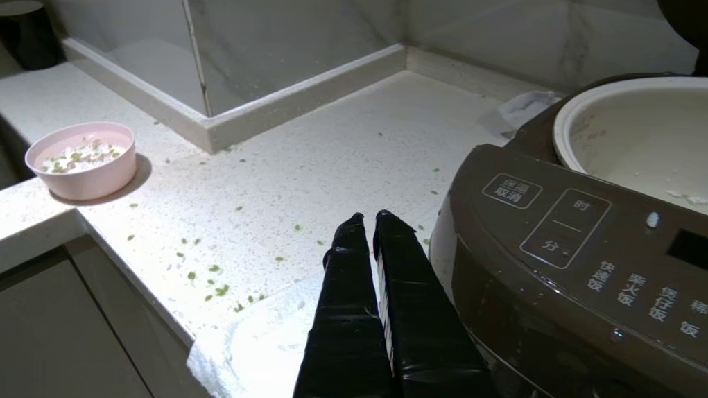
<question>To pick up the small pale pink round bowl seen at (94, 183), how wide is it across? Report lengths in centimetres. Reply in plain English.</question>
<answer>It measures about 11.9 cm.</answer>
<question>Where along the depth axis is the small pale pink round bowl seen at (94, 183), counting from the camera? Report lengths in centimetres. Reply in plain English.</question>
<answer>I'd estimate 50.6 cm.</answer>
